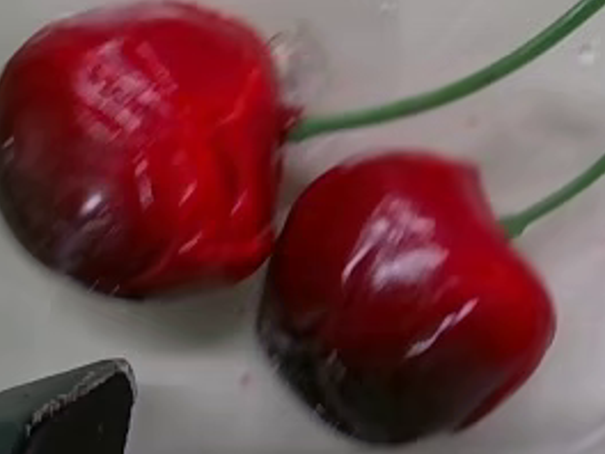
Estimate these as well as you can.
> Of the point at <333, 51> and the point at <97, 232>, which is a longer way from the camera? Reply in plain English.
Looking at the point at <333, 51> and the point at <97, 232>, the one further back is the point at <333, 51>.
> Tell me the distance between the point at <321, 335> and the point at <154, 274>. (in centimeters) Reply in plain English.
The point at <154, 274> lies at a distance from the point at <321, 335> of about 1.9 cm.
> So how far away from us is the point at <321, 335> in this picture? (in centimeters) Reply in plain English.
The estimated depth of the point at <321, 335> from the camera is 9.8 cm.
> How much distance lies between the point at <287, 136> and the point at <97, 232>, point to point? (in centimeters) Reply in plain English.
Measured point to point, the point at <287, 136> and the point at <97, 232> are 3.0 cm apart.
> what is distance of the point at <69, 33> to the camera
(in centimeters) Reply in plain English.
Relative to the camera, the point at <69, 33> sits at a depth of 9.6 cm.
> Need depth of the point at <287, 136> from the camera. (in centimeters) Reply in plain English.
Along the camera's viewing axis, the point at <287, 136> is 11.2 cm out.
